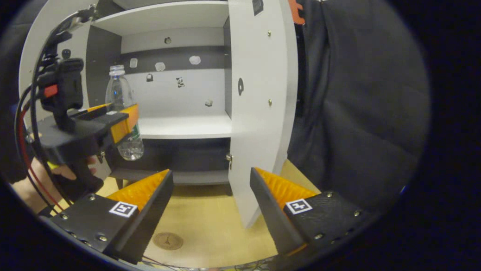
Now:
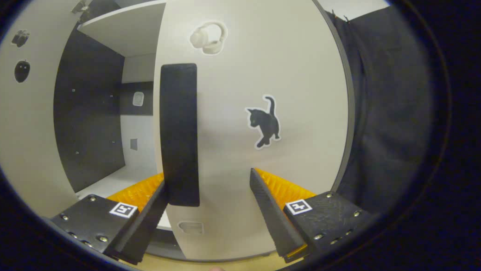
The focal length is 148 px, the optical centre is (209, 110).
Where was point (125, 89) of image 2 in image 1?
[124, 57]
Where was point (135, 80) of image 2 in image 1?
[130, 50]
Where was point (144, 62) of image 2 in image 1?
[137, 38]
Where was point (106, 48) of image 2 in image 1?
[110, 31]
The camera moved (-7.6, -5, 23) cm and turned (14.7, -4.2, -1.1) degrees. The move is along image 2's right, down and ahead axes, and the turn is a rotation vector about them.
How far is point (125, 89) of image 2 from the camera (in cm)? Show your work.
Match in image 1: (124, 57)
Lens distortion: too large to triangulate
Depth by eye: about 45.2 cm
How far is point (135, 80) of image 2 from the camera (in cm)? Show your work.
Match in image 1: (130, 50)
Lens distortion: too large to triangulate
Depth by eye: about 45.6 cm
